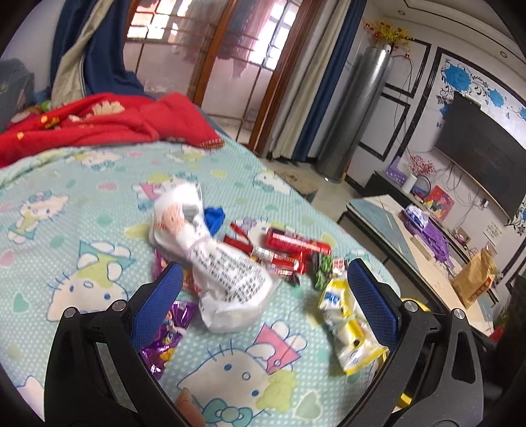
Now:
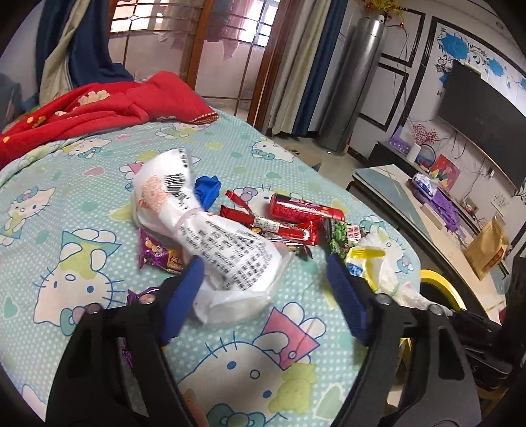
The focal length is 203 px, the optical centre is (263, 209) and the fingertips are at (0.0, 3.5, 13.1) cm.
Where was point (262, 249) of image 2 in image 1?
[258, 274]
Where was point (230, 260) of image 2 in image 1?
[233, 280]
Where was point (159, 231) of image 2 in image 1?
[173, 251]
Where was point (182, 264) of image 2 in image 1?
[191, 282]
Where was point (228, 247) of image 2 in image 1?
[232, 269]
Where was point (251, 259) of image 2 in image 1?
[249, 280]
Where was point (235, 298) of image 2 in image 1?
[234, 308]
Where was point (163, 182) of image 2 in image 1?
[181, 211]
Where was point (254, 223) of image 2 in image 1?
[252, 252]
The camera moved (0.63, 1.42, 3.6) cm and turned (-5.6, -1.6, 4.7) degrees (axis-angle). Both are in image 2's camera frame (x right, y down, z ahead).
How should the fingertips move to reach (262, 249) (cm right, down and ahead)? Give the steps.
In image 1: (258, 274)
Lens distortion: small
With the camera's turn undone = (258, 274) rotated by (5.6, 1.6, -4.7) degrees = (268, 253)
Shift in x = 268 - 262 = 6 px, too small to triangulate
Depth by eye: about 12.9 cm
Right of the camera = (x - centre x) * depth / focal length = (262 - 263) * 12.9 / 203 = -0.1 cm
Down from the camera = (y - centre y) * depth / focal length = (249 - 209) * 12.9 / 203 = 2.5 cm
From the fingertips = (right, down, depth) - fingertips = (-0.1, 2.5, 12.9) - (0.0, 3.5, 13.1) = (-0.1, -1.0, -0.2) cm
Between the fingers? yes
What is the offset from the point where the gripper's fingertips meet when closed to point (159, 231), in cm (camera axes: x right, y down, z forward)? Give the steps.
In image 1: (173, 251)
Lens distortion: too large to triangulate
Depth by eye: about 14.4 cm
Right of the camera: about -8.2 cm
Down from the camera: about 1.7 cm
From the fingertips = (right, down, depth) - fingertips = (-8.2, 1.7, 14.4) - (0.0, 3.5, 13.1) = (-8.2, -1.8, 1.3) cm
Between the fingers? no
